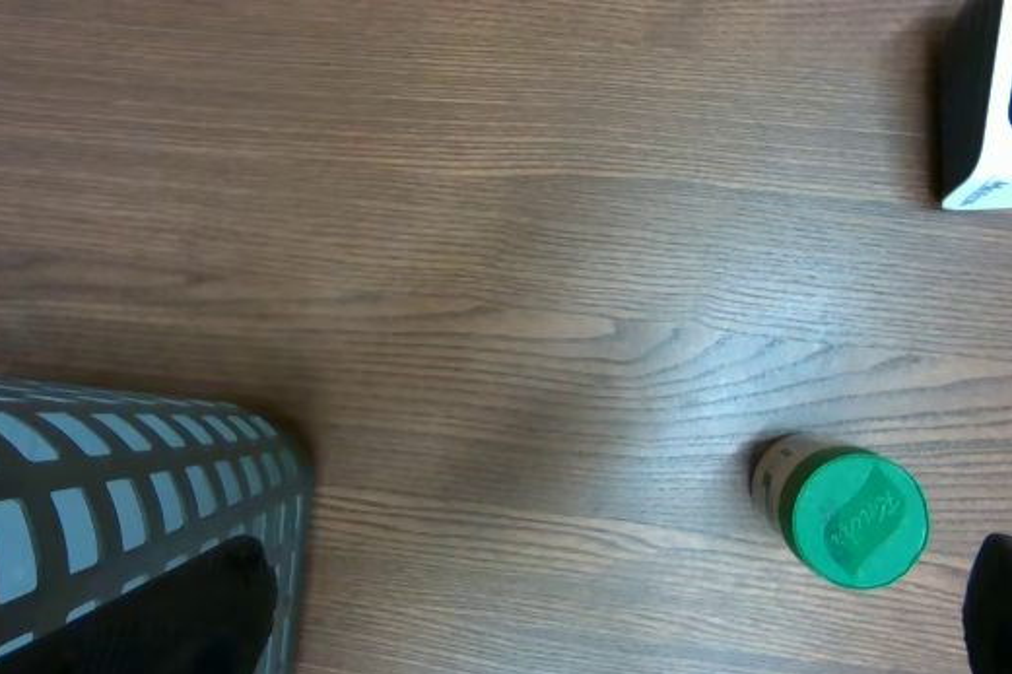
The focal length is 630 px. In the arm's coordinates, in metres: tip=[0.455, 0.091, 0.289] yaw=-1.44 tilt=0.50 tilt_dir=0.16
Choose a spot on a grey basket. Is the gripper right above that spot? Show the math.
Grey basket: pixel (115, 478)
Where the gripper would land: (586, 427)
Offset right in the image ≈ -0.150 m
Offset up in the image ≈ -0.004 m
Image right, in the arm's axes = (cos(yaw), sin(yaw)) = (cos(-1.44), sin(-1.44)) = (0.130, -0.991)
Image up, in the arm's axes = (-sin(yaw), cos(yaw)) = (0.991, 0.130)
Move = offset right · image right + offset up · image up = -0.150 · (0.130, -0.991) + (-0.004) · (0.991, 0.130) = (-0.023, 0.148) m
New position = tip + move = (0.455, 0.091) + (-0.023, 0.148) = (0.432, 0.239) m
Distance to move = √((-0.023)² + 0.148²) = 0.150 m
Lined up (within 0.02 m)? 0.150 ≥ 0.02, so no
